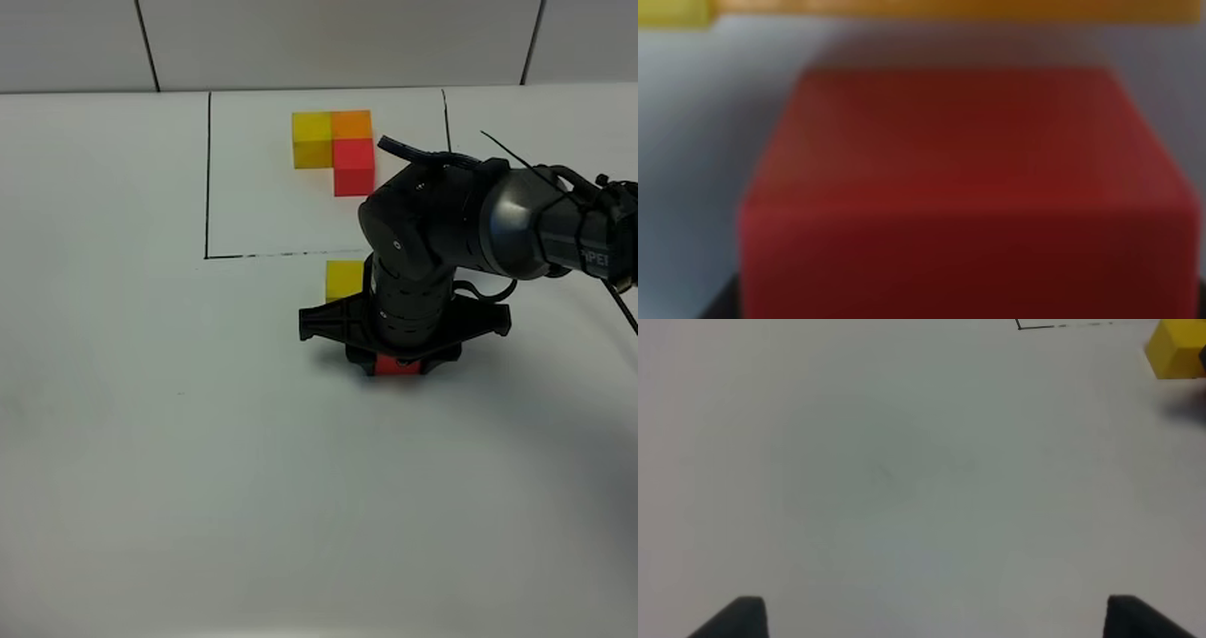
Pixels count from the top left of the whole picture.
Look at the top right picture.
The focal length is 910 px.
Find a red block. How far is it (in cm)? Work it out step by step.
Location: (969, 237)
Endpoints: (740, 242), (1199, 242)
Apparent size = 1199 − 740 = 459 px
True size ≈ 4.2 cm
Depth = focal length × true size ÷ apparent size = 910 × 4.2 ÷ 459 = 8.3 cm
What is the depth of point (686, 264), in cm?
11.8
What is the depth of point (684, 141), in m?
0.114
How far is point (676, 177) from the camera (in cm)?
11.5
